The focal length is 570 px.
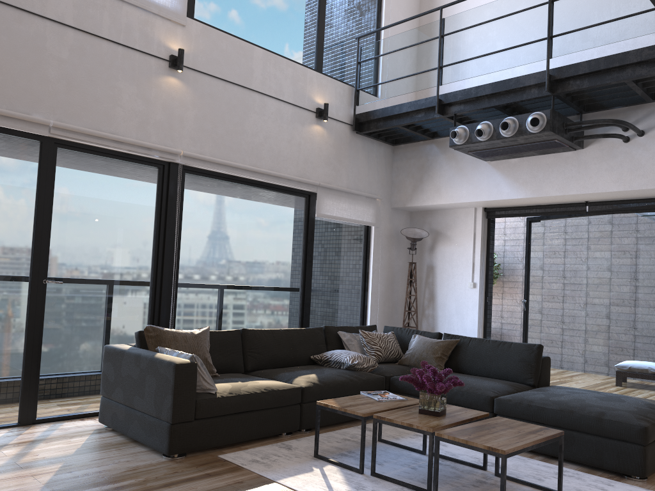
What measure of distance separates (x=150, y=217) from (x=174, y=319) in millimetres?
884

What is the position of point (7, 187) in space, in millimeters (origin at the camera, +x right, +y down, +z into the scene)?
(-2200, -458, 3898)

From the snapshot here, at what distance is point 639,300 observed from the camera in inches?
220

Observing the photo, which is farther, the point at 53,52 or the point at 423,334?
the point at 423,334

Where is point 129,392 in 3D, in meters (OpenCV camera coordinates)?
(-1.31, 0.91, 3.74)

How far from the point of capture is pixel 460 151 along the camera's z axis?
18.3 feet

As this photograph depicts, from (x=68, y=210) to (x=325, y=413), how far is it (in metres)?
2.44

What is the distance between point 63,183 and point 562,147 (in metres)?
4.25

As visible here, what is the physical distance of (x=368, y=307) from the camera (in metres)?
6.56

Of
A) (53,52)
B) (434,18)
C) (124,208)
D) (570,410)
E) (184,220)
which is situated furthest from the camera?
(434,18)

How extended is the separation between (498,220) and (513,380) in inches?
214

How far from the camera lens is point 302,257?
19.3 ft

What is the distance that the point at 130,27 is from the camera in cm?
446

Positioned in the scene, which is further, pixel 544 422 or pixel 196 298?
pixel 196 298

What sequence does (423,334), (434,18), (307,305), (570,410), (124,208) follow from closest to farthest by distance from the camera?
(570,410), (124,208), (423,334), (307,305), (434,18)

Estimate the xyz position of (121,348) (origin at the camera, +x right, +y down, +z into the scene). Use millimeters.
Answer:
(-1428, 650, 3925)

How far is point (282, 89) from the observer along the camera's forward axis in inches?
220

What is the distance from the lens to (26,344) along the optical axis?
3967 millimetres

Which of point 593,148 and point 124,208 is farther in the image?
point 593,148

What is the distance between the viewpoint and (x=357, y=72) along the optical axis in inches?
249

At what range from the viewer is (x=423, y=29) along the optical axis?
5719 millimetres

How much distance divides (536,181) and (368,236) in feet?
6.40

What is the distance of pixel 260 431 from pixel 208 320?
151 cm
